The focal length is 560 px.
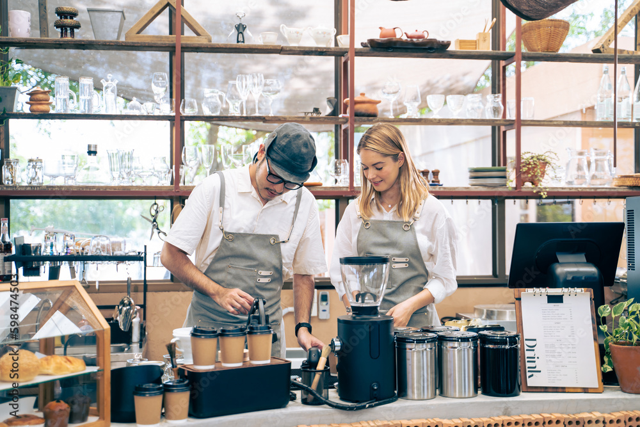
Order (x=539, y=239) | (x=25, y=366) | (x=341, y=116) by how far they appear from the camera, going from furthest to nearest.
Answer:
(x=341, y=116) > (x=539, y=239) > (x=25, y=366)

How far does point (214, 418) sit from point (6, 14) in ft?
9.99

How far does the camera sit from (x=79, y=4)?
3.41 meters

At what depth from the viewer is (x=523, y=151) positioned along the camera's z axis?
149 inches

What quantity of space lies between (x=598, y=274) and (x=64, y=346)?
167cm

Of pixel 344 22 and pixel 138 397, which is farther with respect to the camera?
pixel 344 22

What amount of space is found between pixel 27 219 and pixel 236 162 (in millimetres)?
1311

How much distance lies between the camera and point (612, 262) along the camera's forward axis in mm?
1990

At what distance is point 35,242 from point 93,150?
2.20 feet

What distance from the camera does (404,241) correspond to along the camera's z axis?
2229 mm

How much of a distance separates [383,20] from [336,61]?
1.43 ft

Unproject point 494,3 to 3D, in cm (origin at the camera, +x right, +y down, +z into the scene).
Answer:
(117, -140, 376)

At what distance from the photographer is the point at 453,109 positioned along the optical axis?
3.45 meters

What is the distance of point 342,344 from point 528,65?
3.06 m

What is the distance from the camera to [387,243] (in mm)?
2238

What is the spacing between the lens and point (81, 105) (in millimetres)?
3131

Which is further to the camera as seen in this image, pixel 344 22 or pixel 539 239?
pixel 344 22

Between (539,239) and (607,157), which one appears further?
(607,157)

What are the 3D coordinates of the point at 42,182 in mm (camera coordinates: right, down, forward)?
(-1511, -171, 3059)

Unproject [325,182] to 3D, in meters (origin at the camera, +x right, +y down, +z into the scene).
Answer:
(0.03, -0.19, 3.47)

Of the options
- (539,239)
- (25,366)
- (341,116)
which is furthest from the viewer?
(341,116)

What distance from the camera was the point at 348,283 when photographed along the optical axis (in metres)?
1.74

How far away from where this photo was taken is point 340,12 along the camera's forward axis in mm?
3639
